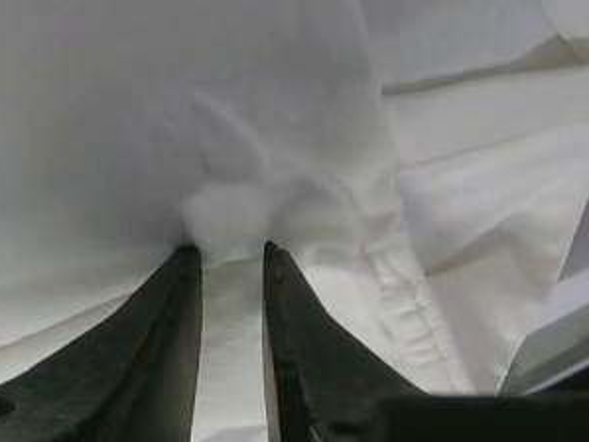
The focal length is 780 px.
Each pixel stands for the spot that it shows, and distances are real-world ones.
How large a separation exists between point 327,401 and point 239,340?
101 millimetres

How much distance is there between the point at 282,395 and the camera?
83 mm

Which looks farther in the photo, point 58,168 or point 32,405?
point 58,168

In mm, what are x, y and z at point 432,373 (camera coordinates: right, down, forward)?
(37, 41, 214)

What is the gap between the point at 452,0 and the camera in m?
0.130

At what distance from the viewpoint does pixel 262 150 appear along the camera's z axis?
0.137m

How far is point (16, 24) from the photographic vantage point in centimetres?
10.3

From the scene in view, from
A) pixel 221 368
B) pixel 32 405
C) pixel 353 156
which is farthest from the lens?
pixel 221 368

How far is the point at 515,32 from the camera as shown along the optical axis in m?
0.142

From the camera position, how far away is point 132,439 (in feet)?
0.243

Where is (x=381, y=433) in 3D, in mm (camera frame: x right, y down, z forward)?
(4, 9, 34)

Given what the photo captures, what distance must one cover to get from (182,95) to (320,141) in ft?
0.095

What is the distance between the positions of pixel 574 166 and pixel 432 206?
0.037 meters

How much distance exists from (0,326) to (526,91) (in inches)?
4.45

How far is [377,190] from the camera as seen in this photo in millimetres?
157

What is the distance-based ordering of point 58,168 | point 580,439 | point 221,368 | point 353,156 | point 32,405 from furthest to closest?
1. point 221,368
2. point 353,156
3. point 58,168
4. point 32,405
5. point 580,439

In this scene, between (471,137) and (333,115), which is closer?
(333,115)

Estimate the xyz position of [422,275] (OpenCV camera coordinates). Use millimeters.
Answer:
(30, 13, 188)

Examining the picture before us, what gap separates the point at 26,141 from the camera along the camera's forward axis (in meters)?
0.119

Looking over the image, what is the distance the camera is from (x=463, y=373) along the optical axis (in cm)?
21.9

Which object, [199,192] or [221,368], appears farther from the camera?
[221,368]
